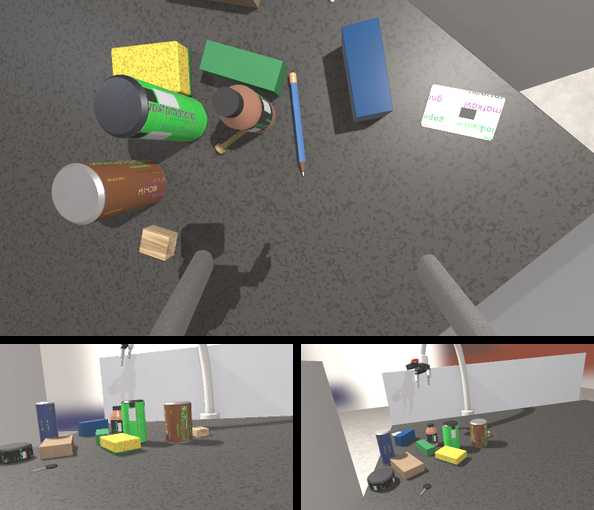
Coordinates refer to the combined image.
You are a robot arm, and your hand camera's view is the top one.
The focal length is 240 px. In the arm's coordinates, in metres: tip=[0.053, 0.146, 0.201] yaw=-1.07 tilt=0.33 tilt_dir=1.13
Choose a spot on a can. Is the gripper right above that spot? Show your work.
Can: pixel (147, 111)
Going straight down, the gripper lands at: (333, 178)
Gap right in the picture ≈ -0.190 m
Gap up in the picture ≈ 0.073 m
Picture right, in the arm's axes = (cos(yaw), sin(yaw)) = (cos(-1.07), sin(-1.07)) = (0.480, -0.877)
Picture up, in the arm's axes = (-sin(yaw), cos(yaw)) = (0.877, 0.480)
Move = gap right * picture right + gap up * picture up = -0.190 * (0.480, -0.877) + 0.073 * (0.877, 0.480) = (-0.027, 0.202) m
Goal = tip + move = (0.053, 0.146) + (-0.027, 0.202) = (0.026, 0.348) m
Distance to move = sqrt((-0.027)^2 + 0.202^2) = 0.204 m
Lined up (within 0.02 m)? 0.204 >= 0.02, so no
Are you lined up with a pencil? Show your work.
Pencil: pixel (297, 121)
Going straight down, the gripper lands at: (333, 178)
Gap right in the picture ≈ -0.053 m
Gap up in the picture ≈ 0.079 m
Picture right, in the arm's axes = (cos(yaw), sin(yaw)) = (cos(-1.07), sin(-1.07)) = (0.480, -0.877)
Picture up, in the arm's axes = (-sin(yaw), cos(yaw)) = (0.877, 0.480)
Move = gap right * picture right + gap up * picture up = -0.053 * (0.480, -0.877) + 0.079 * (0.877, 0.480) = (0.044, 0.084) m
Goal = tip + move = (0.053, 0.146) + (0.044, 0.084) = (0.097, 0.230) m
Distance to move = sqrt(0.044^2 + 0.084^2) = 0.095 m
Lined up (within 0.02 m)? 0.095 >= 0.02, so no
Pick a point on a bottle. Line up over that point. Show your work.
Bottle: pixel (243, 109)
Going straight down, the gripper lands at: (333, 178)
Gap right in the picture ≈ -0.098 m
Gap up in the picture ≈ 0.082 m
Picture right, in the arm's axes = (cos(yaw), sin(yaw)) = (cos(-1.07), sin(-1.07)) = (0.480, -0.877)
Picture up, in the arm's axes = (-sin(yaw), cos(yaw)) = (0.877, 0.480)
Move = gap right * picture right + gap up * picture up = -0.098 * (0.480, -0.877) + 0.082 * (0.877, 0.480) = (0.025, 0.125) m
Goal = tip + move = (0.053, 0.146) + (0.025, 0.125) = (0.078, 0.271) m
Distance to move = sqrt(0.025^2 + 0.125^2) = 0.127 m
Lined up before the move (within 0.02 m)? 0.127 >= 0.02, so no
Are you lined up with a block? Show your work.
Block: pixel (367, 70)
Going straight down, the gripper lands at: (333, 178)
Gap right in the picture ≈ 0.032 m
Gap up in the picture ≈ 0.132 m
Picture right, in the arm's axes = (cos(yaw), sin(yaw)) = (cos(-1.07), sin(-1.07)) = (0.480, -0.877)
Picture up, in the arm's axes = (-sin(yaw), cos(yaw)) = (0.877, 0.480)
Move = gap right * picture right + gap up * picture up = 0.032 * (0.480, -0.877) + 0.132 * (0.877, 0.480) = (0.131, 0.035) m
Goal = tip + move = (0.053, 0.146) + (0.131, 0.035) = (0.184, 0.181) m
Distance to move = sqrt(0.131^2 + 0.035^2) = 0.136 m
Lined up (within 0.02 m)? 0.136 >= 0.02, so no
